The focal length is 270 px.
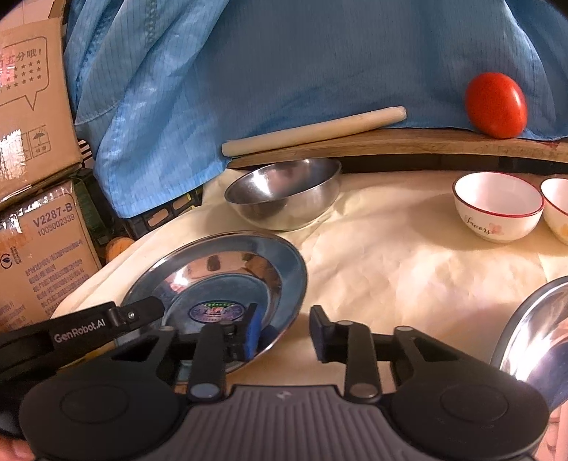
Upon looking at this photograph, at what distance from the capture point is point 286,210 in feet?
0.803

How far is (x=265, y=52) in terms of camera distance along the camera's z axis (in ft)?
0.930

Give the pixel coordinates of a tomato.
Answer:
[497, 104]

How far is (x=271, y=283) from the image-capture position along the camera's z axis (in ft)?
0.585

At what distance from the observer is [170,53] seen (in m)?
0.218

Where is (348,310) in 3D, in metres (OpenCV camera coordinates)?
(0.041, 0.051, 0.164)

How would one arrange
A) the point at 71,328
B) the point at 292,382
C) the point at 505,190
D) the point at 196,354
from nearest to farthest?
1. the point at 196,354
2. the point at 71,328
3. the point at 292,382
4. the point at 505,190

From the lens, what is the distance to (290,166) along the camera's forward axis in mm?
302

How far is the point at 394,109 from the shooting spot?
0.890 ft

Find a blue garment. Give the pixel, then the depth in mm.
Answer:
(281, 65), 291 mm

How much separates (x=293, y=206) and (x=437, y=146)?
0.151 metres

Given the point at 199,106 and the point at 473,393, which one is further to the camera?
the point at 199,106

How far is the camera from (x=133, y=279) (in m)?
0.231

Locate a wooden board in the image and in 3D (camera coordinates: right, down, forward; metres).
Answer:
[390, 146], at (0.106, -0.085, 0.247)

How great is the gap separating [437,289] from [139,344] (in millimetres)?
169

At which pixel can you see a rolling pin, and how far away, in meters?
(314,129), 0.294 meters

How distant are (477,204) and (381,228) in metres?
0.097

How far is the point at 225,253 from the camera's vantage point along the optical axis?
20.8 centimetres

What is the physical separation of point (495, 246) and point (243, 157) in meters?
0.303

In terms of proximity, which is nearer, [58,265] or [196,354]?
[196,354]

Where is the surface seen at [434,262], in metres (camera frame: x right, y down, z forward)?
(0.110, 0.022, 0.175)

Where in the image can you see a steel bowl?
(285, 193)
